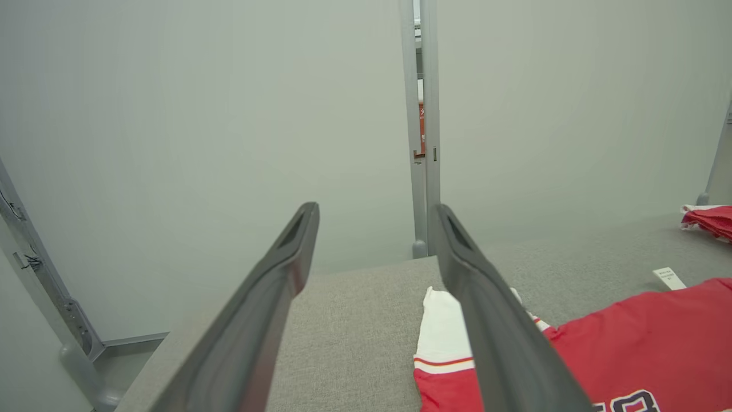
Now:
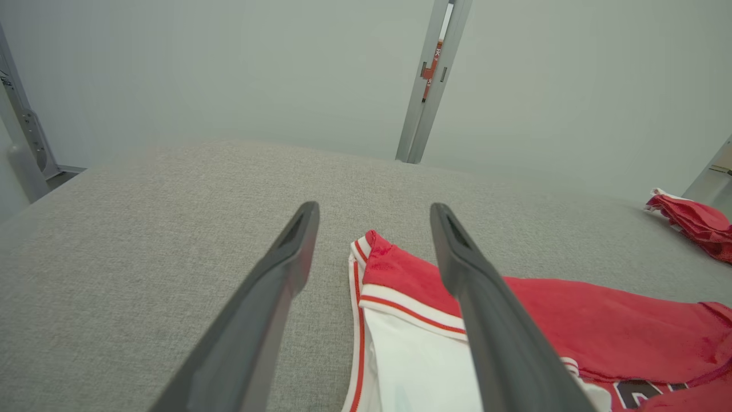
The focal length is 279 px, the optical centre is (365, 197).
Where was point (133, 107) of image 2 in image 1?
[163, 269]
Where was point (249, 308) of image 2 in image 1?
on the gripper
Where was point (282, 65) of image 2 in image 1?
[288, 194]
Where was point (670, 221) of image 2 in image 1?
[713, 234]
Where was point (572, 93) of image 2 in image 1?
[558, 130]
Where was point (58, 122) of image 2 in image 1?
[97, 301]
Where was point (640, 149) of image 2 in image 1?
[645, 153]
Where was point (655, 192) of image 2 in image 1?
[685, 209]
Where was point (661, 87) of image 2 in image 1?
[639, 95]
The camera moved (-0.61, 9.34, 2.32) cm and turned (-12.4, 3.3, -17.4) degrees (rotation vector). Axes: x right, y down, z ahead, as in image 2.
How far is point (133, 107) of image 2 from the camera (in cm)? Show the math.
In image 1: (163, 269)
Lens distortion: too large to triangulate
Depth ≈ 69.6 cm
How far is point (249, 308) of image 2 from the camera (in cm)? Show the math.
In image 1: it moves with the camera, so can't triangulate
Depth ≈ 6.5 cm
